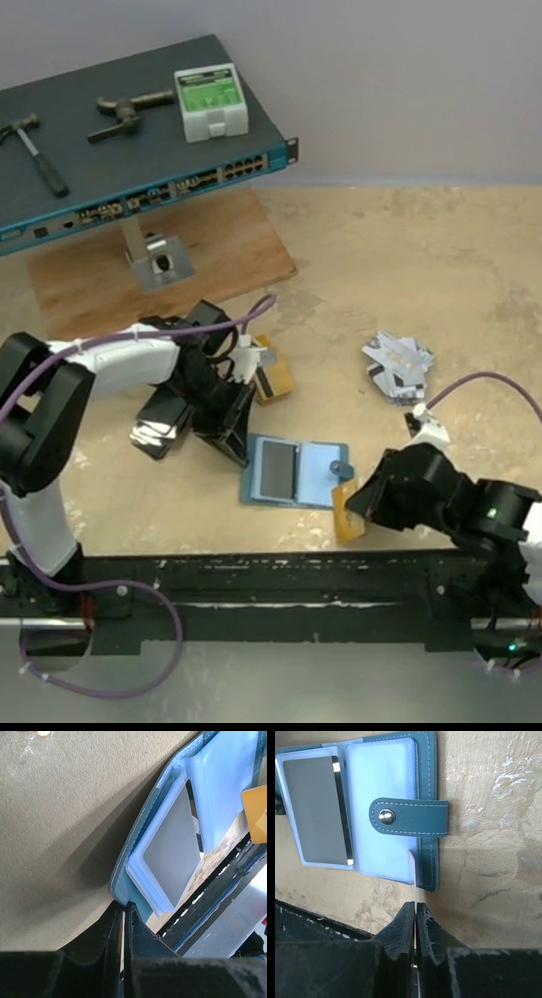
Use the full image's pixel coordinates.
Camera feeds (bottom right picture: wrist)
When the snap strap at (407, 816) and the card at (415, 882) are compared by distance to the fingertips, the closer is the card.
